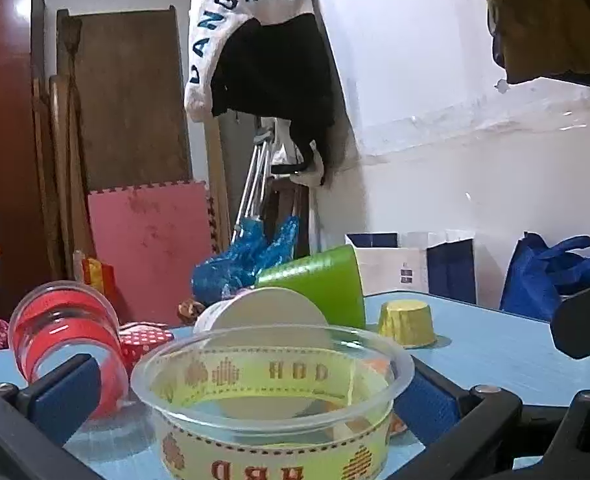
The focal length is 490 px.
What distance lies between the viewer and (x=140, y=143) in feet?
9.138

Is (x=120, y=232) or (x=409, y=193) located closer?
(x=409, y=193)

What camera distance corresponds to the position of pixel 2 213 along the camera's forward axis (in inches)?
81.53

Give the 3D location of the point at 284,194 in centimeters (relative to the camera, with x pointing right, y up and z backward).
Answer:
(-4.0, 17.4, -184.1)

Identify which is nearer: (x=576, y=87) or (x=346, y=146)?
(x=576, y=87)

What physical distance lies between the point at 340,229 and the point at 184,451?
1.485m

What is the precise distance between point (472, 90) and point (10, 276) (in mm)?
2181

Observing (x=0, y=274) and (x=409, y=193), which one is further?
(x=0, y=274)

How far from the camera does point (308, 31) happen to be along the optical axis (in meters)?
1.450

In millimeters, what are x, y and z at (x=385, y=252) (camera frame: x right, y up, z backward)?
(166, -21, -876)

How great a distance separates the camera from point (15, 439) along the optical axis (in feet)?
0.226

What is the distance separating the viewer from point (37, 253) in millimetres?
2148

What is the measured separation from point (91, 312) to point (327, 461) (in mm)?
206

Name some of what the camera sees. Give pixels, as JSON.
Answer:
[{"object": "clear cup", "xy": [275, 412]}]

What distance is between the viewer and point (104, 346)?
0.237 m

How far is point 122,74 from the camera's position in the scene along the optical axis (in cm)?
273.1

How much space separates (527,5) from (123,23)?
282.9 cm

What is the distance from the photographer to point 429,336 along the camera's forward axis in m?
0.347
